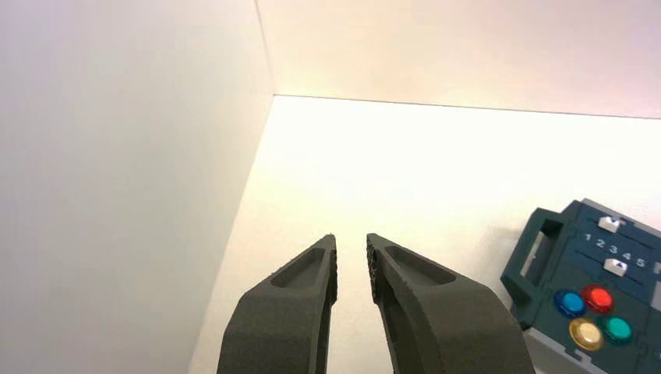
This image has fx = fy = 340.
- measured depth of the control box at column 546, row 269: 16.3 in.
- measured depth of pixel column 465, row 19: 21.2 in.
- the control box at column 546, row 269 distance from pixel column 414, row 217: 7.8 in.
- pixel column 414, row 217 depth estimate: 21.8 in.
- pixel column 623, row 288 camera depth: 15.5 in.
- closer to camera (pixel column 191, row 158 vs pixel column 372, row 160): Pixel column 191, row 158.
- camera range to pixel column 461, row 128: 25.5 in.
